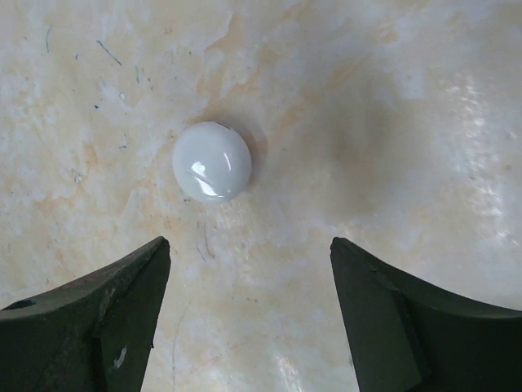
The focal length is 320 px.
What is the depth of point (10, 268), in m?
0.326
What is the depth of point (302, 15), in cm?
16.1
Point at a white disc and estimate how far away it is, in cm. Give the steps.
Position in the image: (213, 160)
Opposite edges: (212, 122), (212, 202)
Size in pixels = 202 - 122 = 80 px
Real size ≈ 4.6 cm
Depth = focal length * real size / size in pixels = 320 * 4.6 / 80 = 18.4 cm
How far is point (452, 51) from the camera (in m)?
0.144
